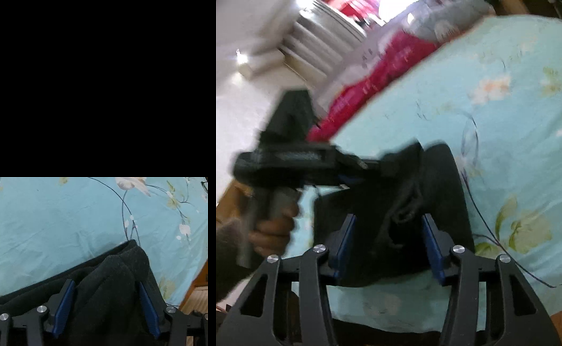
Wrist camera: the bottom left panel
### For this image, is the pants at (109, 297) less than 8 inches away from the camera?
Yes.

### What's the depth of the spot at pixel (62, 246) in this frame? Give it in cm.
16.5 centimetres.

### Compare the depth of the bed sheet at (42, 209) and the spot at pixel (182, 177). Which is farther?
The spot at pixel (182, 177).

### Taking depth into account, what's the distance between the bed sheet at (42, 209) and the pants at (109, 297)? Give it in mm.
142 millimetres.

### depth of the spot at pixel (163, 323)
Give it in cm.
7.2 centimetres.

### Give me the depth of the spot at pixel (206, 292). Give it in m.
0.969 metres.

